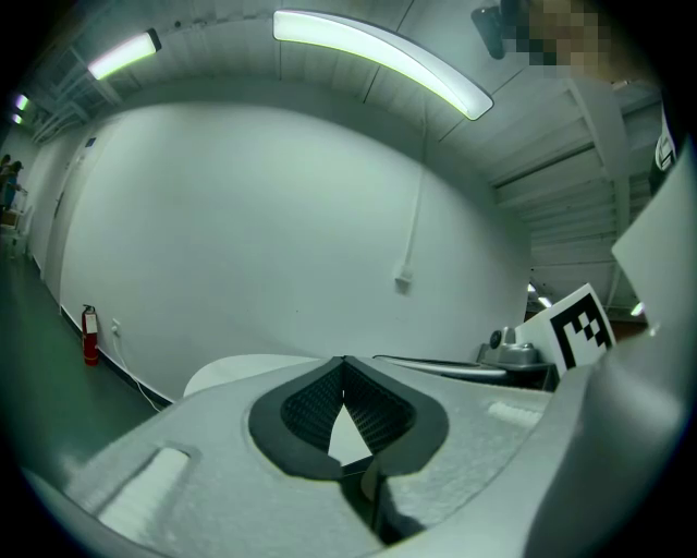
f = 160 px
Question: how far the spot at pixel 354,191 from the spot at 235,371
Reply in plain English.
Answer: I'd say 106 cm.

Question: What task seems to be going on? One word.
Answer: Gripping

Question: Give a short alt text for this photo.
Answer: A fisheye view from a gripper shows its dark jaws in front of a plain white wall in a room with bright ceiling lights.

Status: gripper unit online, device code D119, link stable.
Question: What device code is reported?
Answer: The reported device code is D119.

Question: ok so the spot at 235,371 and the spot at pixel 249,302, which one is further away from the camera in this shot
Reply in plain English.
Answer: Probably the spot at pixel 249,302.

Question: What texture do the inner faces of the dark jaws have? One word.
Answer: Ribbed

